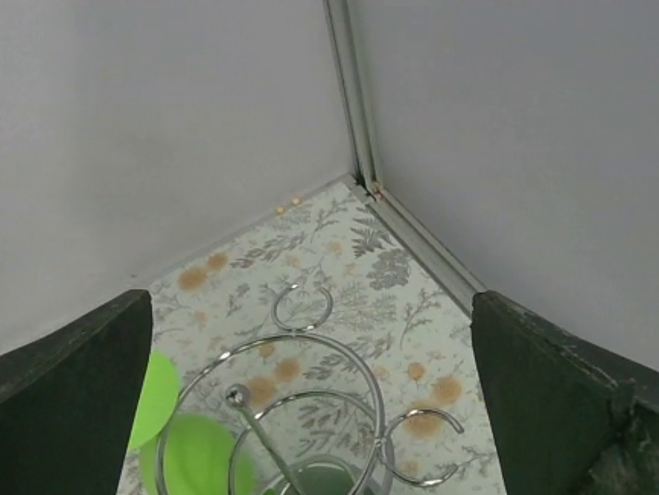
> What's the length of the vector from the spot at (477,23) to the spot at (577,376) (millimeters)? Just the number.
477
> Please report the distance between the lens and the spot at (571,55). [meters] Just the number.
0.431
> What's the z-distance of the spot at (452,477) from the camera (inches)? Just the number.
22.4
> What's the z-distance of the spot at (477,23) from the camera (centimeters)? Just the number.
51.1
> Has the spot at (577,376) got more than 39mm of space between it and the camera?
Yep.
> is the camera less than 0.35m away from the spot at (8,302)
Nope.
